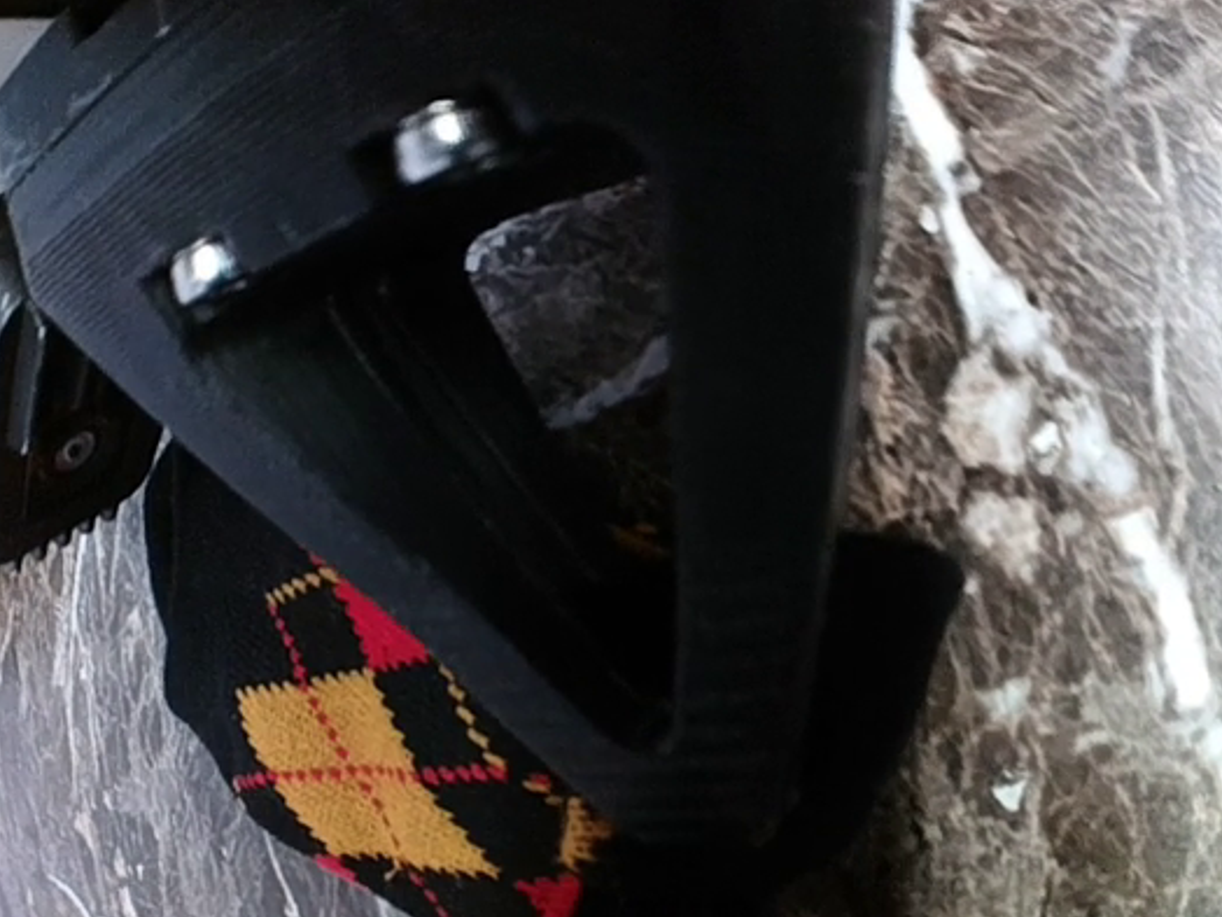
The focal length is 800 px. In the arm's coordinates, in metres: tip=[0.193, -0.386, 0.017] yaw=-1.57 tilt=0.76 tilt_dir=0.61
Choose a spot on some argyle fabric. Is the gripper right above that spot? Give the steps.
Argyle fabric: at (343, 736)
Spot straight below the gripper: (700, 837)
Error right in the picture ≈ -0.059 m
Error up in the picture ≈ 0.009 m
Picture right, in the arm's axes = (cos(yaw), sin(yaw)) = (cos(-1.57), sin(-1.57)) = (0.001, -1.000)
Picture up, in the arm's axes = (-sin(yaw), cos(yaw)) = (1.000, 0.001)
Move = error right · picture right + error up · picture up = -0.059 · (0.001, -1.000) + 0.009 · (1.000, 0.001) = (0.009, 0.059) m
New position = tip + move = (0.193, -0.386) + (0.009, 0.059) = (0.202, -0.327) m
Length of the move = √(0.009² + 0.059²) = 0.060 m
Lined up (within 0.02 m)? 0.060 ≥ 0.02, so no
